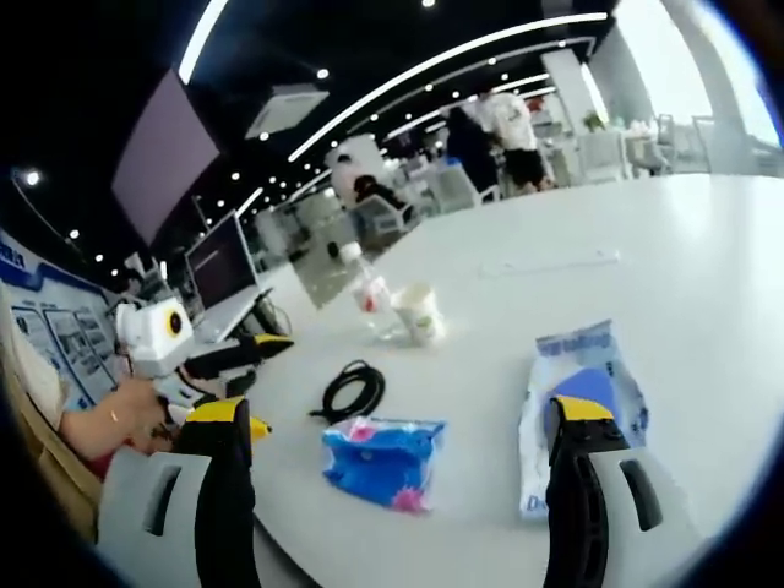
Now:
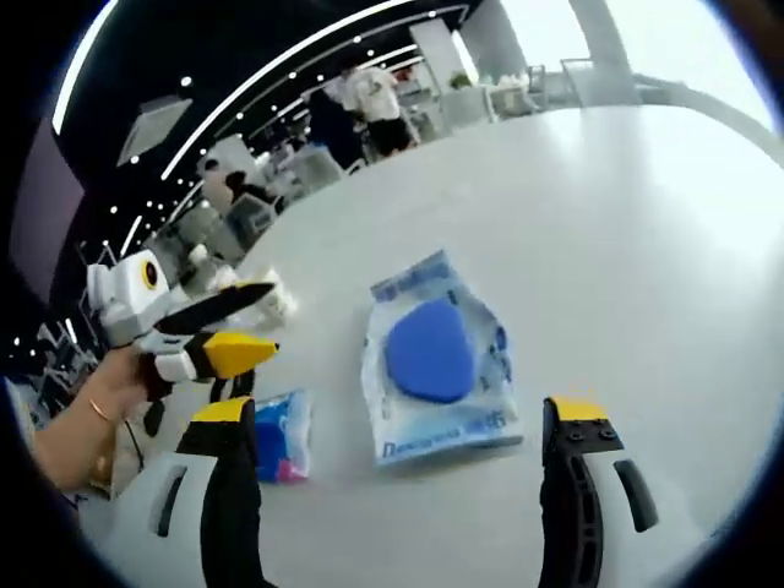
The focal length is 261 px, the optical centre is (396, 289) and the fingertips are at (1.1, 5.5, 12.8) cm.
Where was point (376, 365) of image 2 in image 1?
[535, 420]
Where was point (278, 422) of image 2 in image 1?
[415, 449]
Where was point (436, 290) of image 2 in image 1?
[597, 359]
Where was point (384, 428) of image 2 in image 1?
[534, 482]
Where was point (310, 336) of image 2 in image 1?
[457, 366]
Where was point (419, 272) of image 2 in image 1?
[586, 337]
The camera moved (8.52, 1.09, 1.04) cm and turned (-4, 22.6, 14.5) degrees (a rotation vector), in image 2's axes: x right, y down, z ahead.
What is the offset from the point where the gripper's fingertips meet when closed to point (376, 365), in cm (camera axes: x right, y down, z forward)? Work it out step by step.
Same point in image 1: (535, 420)
Lens distortion: too large to triangulate
Estimated depth ≈ 23.3 cm
Right of the camera ≈ -1.9 cm
Down from the camera ≈ 7.0 cm
From the fingertips = (right, down, depth) − fingertips = (-1.9, 7.0, 23.3) − (1.1, 5.5, 12.8) = (-3.0, 1.5, 10.5) cm
Between the fingers? no
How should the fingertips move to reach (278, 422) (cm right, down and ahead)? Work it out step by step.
Same point in image 1: (415, 449)
Lens distortion: too large to triangulate
Estimated depth ≈ 20.0 cm
Right of the camera ≈ -10.9 cm
Down from the camera ≈ 12.2 cm
From the fingertips = (right, down, depth) − fingertips = (-10.9, 12.2, 20.0) − (1.1, 5.5, 12.8) = (-12.0, 6.7, 7.2) cm
Between the fingers? no
